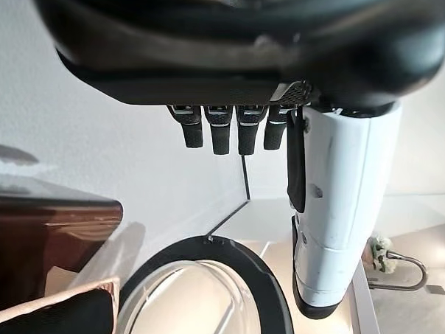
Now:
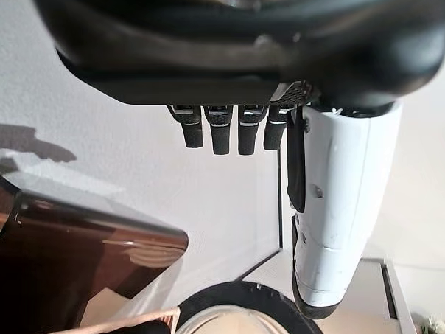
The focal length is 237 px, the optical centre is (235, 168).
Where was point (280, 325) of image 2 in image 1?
[231, 270]
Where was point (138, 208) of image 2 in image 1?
[80, 183]
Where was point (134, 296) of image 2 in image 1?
[81, 270]
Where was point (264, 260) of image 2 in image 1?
[233, 212]
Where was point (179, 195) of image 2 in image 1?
[127, 164]
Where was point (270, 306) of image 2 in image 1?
[222, 254]
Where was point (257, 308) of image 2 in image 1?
[208, 258]
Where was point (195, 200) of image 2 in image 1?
[147, 167]
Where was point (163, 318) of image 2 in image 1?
[104, 286]
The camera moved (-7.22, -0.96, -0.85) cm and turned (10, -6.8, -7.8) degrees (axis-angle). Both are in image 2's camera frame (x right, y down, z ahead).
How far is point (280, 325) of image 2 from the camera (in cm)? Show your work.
Match in image 1: (231, 270)
Lens distortion: small
With the camera's turn undone = (231, 270) rotated by (-10, 6.8, 7.8) degrees = (242, 324)
Disparity in x = 242 - 280 = -38 px
Pixels from centre = 242 - 235 = 7 px
Depth = (focal length · move right - pixels from centre · move ahead) / disparity = (237 · (-7.22) - 7 · (-0.85)) / (-38) = (-1711.14 - (-5.95)) / (-38) = -1705.19 / (-38) = 44.9 cm
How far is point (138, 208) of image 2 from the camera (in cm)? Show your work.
Match in image 1: (80, 183)
Lens distortion: small
With the camera's turn undone = (80, 183) rotated by (-10, 6.8, 7.8) degrees = (112, 204)
Disparity in x = 112 - 138 = -26 px
Pixels from centre = 112 - 235 = -123 px
Depth = (focal length · move right - pixels from centre · move ahead) / disparity = (237 · (-7.22) - (-123) · (-0.85)) / (-26) = (-1711.14 - 104.55) / (-26) = -1815.69 / (-26) = 69.8 cm
